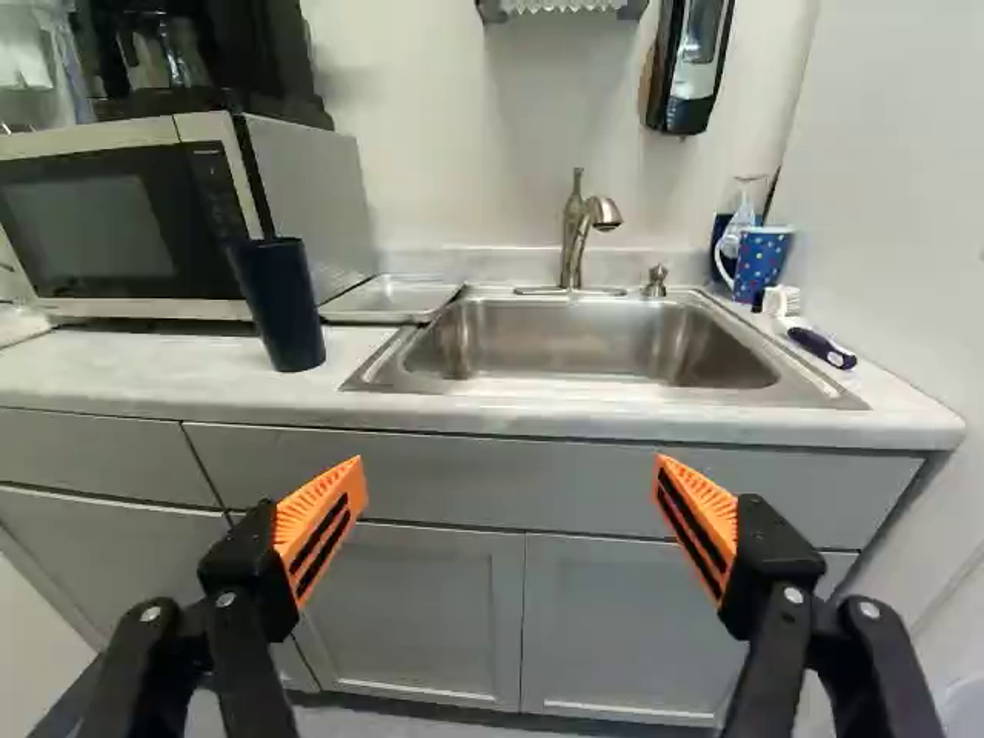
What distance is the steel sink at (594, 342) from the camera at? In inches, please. It's 32.5 in away.
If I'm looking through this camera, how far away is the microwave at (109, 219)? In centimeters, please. Close to 53.8 cm.
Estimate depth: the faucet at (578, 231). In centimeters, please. Looks like 73.3 cm.
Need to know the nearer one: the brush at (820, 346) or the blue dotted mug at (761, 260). Going with the brush.
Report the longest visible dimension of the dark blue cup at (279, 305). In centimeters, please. 17.0 cm, roughly.
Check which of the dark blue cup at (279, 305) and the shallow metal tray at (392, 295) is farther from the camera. That would be the shallow metal tray.
